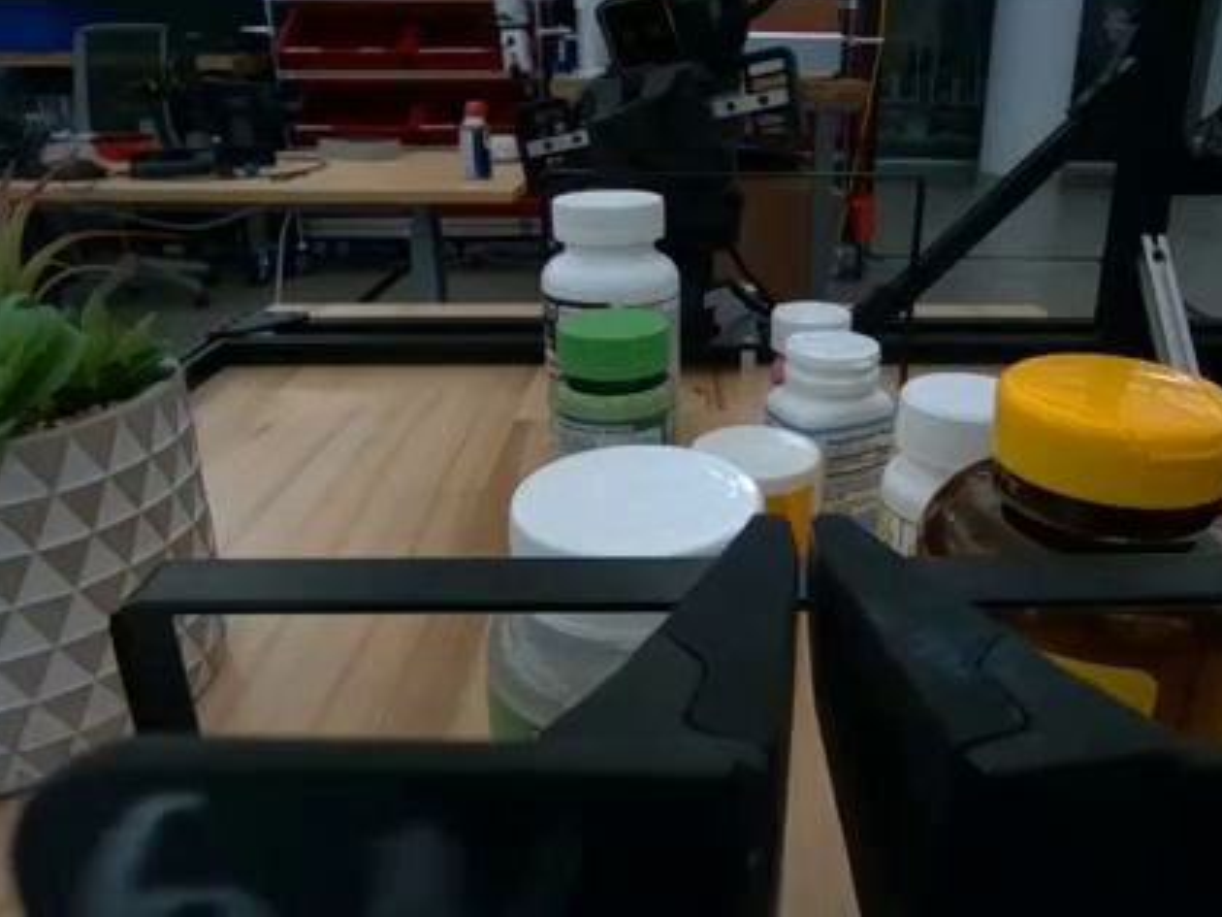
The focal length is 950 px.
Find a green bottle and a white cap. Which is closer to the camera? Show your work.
Green bottle: pixel (615, 394), depth ≈ 35.5 cm
White cap: pixel (609, 216), depth ≈ 42.1 cm
Compare the depths: 35.5 < 42.1
Closer to the camera: green bottle
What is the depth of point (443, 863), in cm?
3.4
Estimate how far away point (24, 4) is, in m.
3.547
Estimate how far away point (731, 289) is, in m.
0.819
